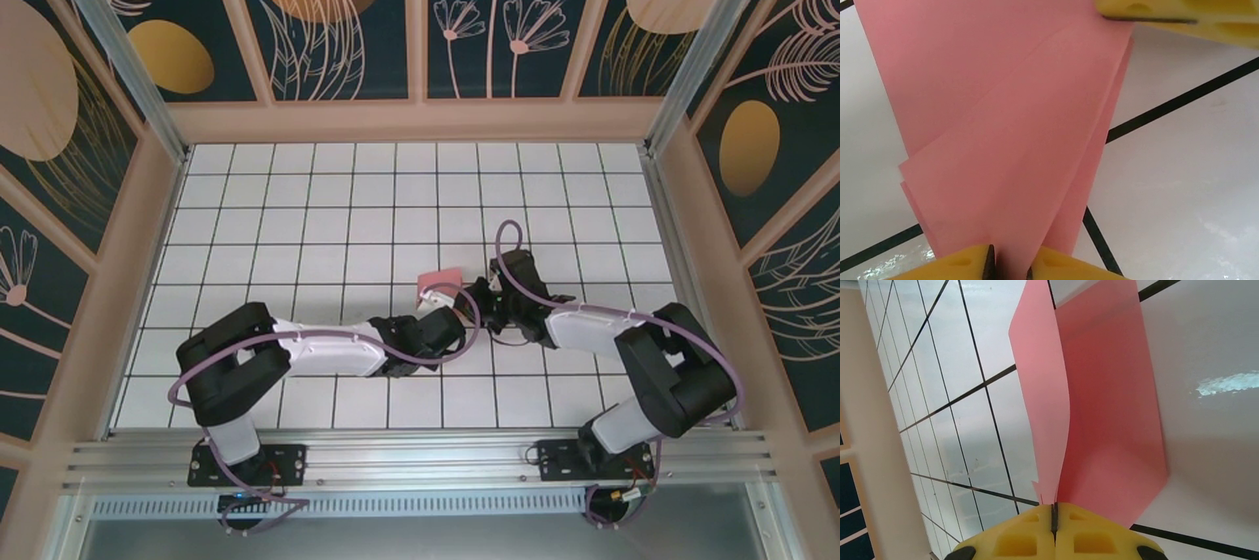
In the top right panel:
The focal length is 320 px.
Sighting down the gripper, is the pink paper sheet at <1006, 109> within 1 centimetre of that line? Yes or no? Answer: no
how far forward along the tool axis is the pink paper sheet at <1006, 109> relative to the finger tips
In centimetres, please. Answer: It's 4 centimetres.
